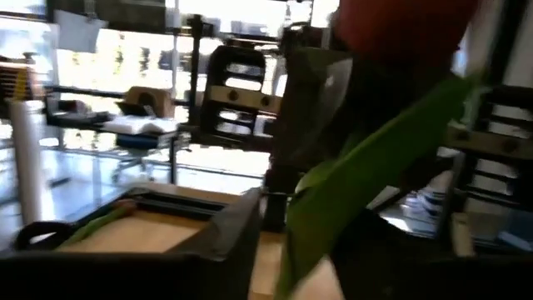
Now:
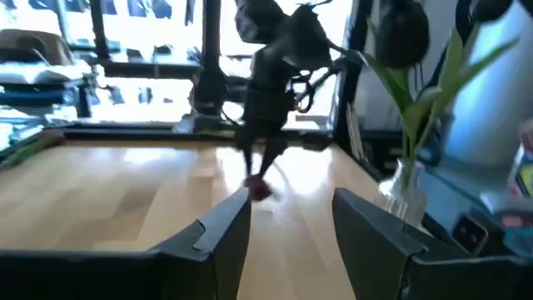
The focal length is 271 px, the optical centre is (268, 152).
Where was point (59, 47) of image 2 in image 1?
[165, 102]
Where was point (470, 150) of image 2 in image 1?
out of view
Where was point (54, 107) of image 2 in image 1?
[149, 151]
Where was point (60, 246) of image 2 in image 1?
out of view
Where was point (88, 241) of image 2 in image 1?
out of view
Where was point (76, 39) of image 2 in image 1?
[179, 96]
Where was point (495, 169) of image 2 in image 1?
out of view
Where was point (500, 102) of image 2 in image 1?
out of view
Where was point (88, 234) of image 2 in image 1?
out of view
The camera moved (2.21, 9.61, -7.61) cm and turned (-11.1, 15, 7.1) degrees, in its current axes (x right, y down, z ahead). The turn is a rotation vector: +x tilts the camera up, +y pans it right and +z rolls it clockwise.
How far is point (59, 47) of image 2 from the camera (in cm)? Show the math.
In image 1: (165, 102)
Lens distortion: small
With the camera's turn undone = (165, 102) rotated by (11.1, -15, -7.1) degrees = (52, 53)
Parallax in x = 52 - 59 = -7 px, too small to triangulate
Depth by eye ~ 268.5 cm
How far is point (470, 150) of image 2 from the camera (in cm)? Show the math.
In image 1: out of view, so can't triangulate
Depth by eye ~ 299.4 cm
